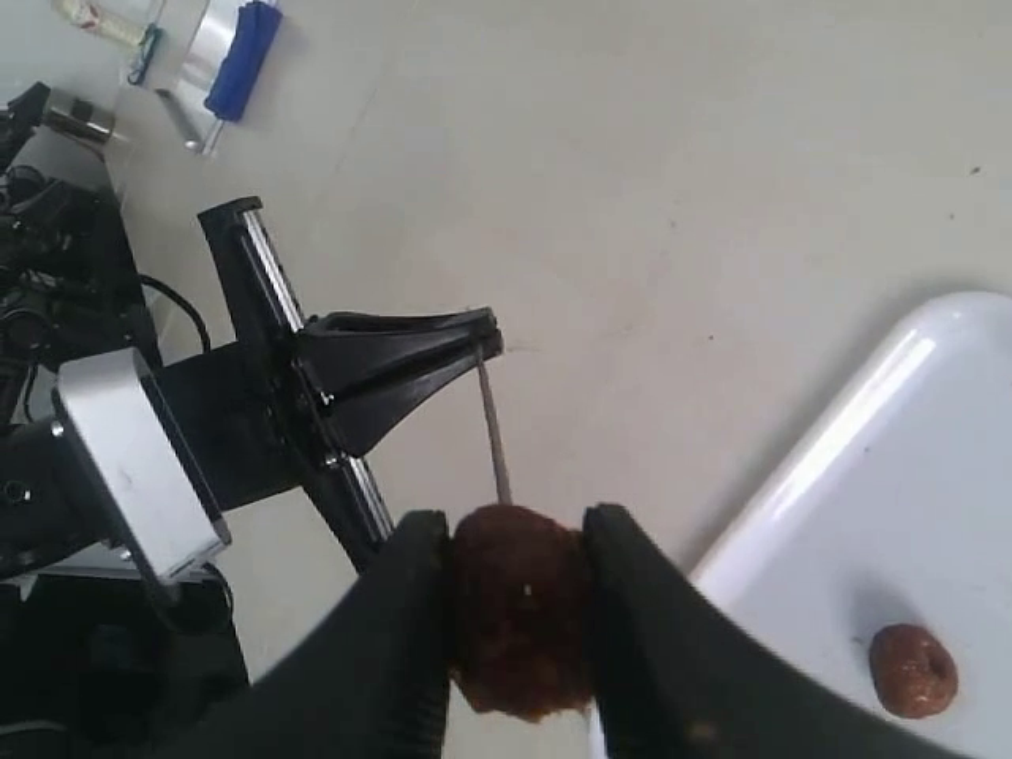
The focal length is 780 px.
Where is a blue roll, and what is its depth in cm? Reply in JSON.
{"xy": [245, 38], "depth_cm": 104.5}
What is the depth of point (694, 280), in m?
0.399
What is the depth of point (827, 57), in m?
0.377
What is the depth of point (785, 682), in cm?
7.1
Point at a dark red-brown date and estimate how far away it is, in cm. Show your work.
Position in the image: (521, 607)
Endpoints: (453, 612), (589, 612)
Size in pixels = 589 - 453 = 136 px
True size: about 1.8 cm
Distance from the camera = focal length * true size / size in pixels = 780 * 1.8 / 136 = 10.3 cm
